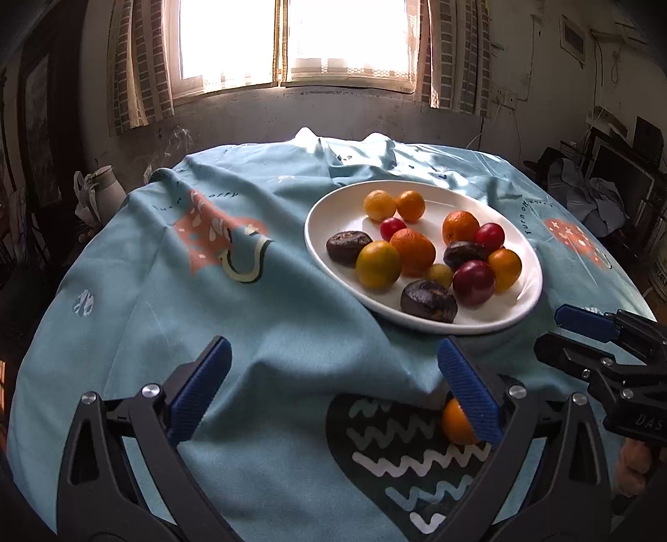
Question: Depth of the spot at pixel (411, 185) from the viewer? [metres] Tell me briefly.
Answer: 0.339 meters.

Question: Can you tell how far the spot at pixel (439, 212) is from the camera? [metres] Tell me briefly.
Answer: It's 0.322 meters away.

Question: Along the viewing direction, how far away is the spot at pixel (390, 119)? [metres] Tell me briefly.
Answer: It's roughly 0.935 meters from the lens.

